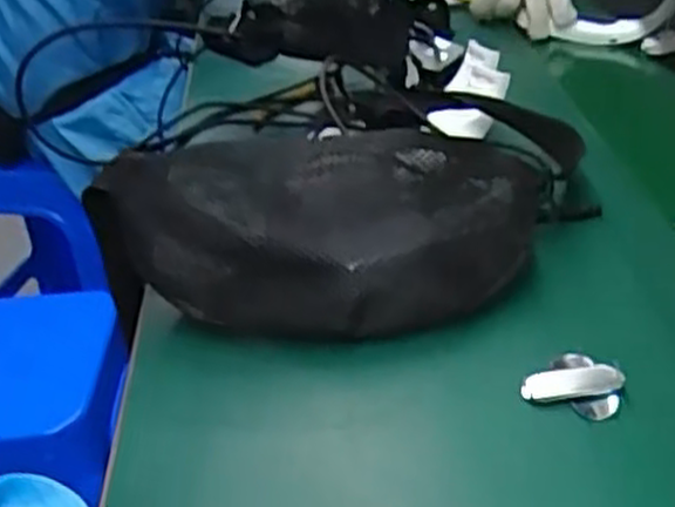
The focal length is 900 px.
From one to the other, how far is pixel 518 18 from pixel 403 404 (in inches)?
28.53

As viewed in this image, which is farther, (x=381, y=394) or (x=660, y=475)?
(x=381, y=394)

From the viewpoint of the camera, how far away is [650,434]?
484 millimetres

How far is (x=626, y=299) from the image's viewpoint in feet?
1.934

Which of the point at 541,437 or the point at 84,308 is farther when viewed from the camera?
the point at 84,308

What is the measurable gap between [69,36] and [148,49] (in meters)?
0.145

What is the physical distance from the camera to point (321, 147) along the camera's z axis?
62.1 cm

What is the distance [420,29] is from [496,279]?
1.478ft

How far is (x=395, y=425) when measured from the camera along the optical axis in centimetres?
51.8

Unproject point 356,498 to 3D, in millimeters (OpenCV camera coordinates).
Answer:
(10, 132, 481)

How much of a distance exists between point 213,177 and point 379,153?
117 millimetres

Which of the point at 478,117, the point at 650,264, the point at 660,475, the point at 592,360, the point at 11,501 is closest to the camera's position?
the point at 11,501

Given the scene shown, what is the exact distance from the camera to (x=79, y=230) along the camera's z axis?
5.216ft

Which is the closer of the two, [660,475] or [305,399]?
[660,475]

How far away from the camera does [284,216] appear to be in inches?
23.79

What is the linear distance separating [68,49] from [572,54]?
784 mm

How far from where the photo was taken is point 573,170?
770 mm

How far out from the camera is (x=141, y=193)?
24.70 inches

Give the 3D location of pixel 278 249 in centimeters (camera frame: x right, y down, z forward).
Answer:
(-3.9, -0.2, 59.8)

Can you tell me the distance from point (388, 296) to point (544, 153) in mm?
281

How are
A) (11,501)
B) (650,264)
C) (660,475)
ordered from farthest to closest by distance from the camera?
(650,264), (660,475), (11,501)

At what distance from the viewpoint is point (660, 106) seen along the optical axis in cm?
104.0

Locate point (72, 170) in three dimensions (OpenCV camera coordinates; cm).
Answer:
(-43.3, -13.4, 152.0)
